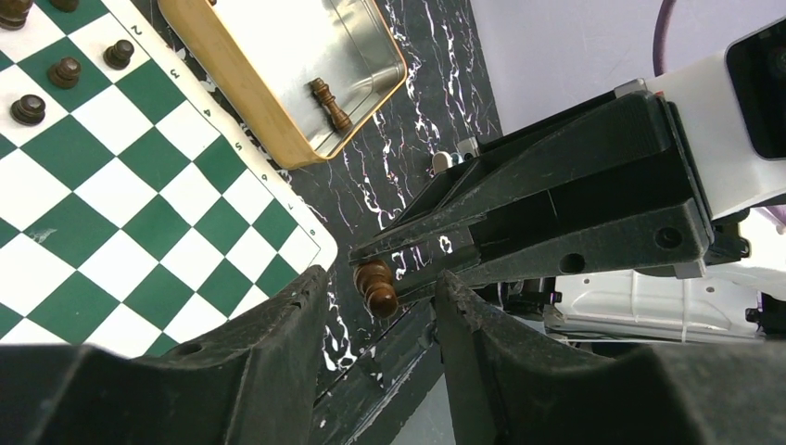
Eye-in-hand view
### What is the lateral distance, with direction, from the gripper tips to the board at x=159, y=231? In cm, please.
16.9 cm to the left.

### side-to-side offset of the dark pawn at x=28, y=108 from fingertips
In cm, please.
20.7 cm to the left.

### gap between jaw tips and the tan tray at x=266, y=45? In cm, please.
31.8 cm.

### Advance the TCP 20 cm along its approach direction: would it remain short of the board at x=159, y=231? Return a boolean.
False

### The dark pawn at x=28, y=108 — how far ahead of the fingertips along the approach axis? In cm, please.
11.9 cm.

